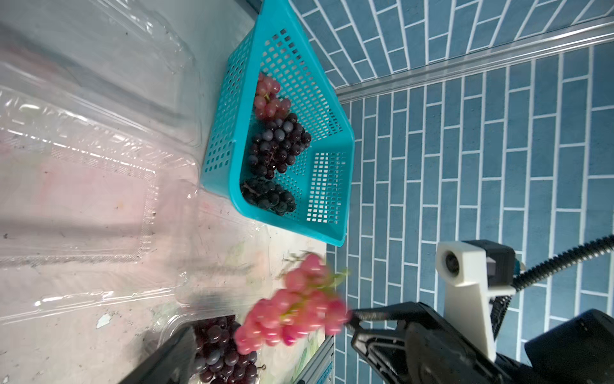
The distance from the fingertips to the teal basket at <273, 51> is 0.35 m.
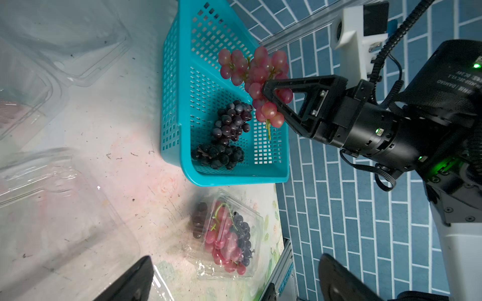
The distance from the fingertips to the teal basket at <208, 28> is 0.31 m.
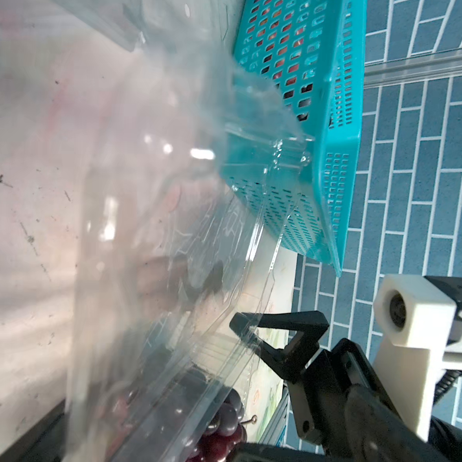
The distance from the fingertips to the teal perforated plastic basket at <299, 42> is 0.22 m.
